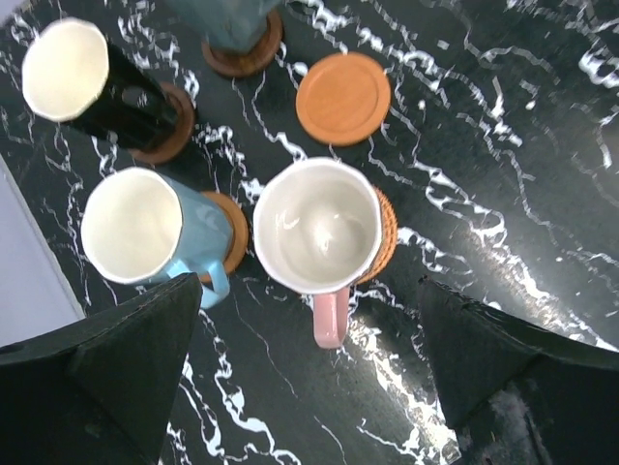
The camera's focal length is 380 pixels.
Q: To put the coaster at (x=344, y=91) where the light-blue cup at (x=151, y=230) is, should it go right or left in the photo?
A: left
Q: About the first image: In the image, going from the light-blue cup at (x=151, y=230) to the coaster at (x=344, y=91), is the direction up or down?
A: up
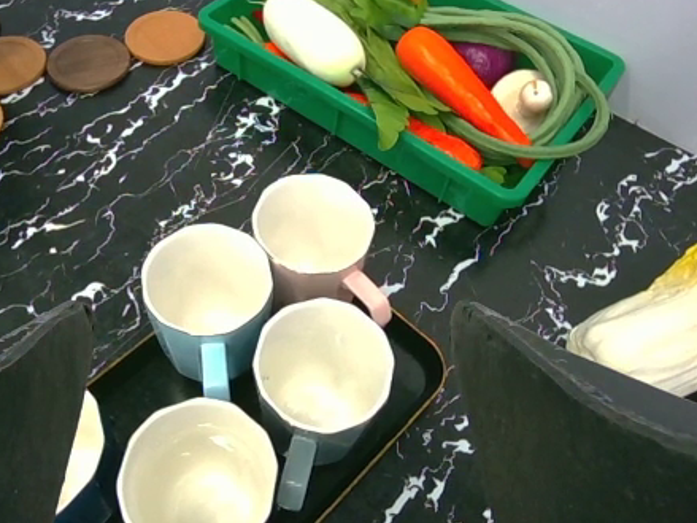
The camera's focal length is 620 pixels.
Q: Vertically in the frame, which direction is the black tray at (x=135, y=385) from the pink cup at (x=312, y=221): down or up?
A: down
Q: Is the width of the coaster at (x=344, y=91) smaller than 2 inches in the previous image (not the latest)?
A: no
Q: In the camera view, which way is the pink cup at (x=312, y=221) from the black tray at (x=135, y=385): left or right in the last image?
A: right
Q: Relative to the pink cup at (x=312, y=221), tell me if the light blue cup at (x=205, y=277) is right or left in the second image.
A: left
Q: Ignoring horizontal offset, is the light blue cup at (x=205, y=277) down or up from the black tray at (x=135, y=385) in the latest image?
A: up
